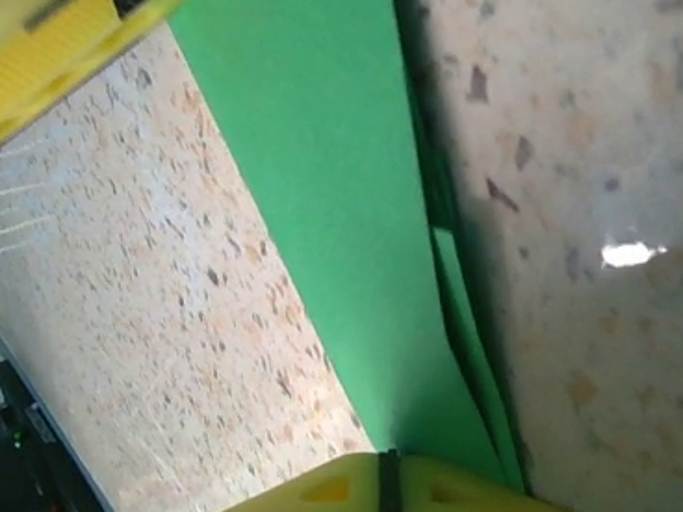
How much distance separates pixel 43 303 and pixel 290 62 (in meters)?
0.254

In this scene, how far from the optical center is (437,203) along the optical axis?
7.2 centimetres

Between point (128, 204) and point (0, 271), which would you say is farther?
point (0, 271)

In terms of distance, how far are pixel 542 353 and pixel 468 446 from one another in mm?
19

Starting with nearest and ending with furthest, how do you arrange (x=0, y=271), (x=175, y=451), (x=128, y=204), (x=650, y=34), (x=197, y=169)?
(x=650, y=34)
(x=197, y=169)
(x=128, y=204)
(x=175, y=451)
(x=0, y=271)

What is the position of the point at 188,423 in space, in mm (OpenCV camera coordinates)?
(-38, 41, 184)

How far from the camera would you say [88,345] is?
0.257 meters

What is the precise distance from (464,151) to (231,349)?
8.4 cm

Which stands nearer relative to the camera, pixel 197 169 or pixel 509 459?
pixel 509 459

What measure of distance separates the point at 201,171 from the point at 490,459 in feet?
0.221

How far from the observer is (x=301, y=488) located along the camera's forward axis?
0.265 feet

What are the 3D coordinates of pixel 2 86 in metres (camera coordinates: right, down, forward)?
(-0.040, -0.020, 0.088)

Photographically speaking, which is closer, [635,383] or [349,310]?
[635,383]

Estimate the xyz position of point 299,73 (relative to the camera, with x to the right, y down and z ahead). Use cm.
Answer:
(-0.5, -2.1, 8.1)

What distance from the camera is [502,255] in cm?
6.8

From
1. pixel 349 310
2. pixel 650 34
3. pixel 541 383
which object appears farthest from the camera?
pixel 349 310

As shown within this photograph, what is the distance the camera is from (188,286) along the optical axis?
0.482ft

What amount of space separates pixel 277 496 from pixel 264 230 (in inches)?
1.66

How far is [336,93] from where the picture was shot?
7.7cm

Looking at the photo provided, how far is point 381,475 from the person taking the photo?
0.271 feet

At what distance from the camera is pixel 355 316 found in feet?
0.298

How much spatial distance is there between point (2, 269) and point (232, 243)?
295 millimetres

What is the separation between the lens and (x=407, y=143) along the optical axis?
0.231 feet
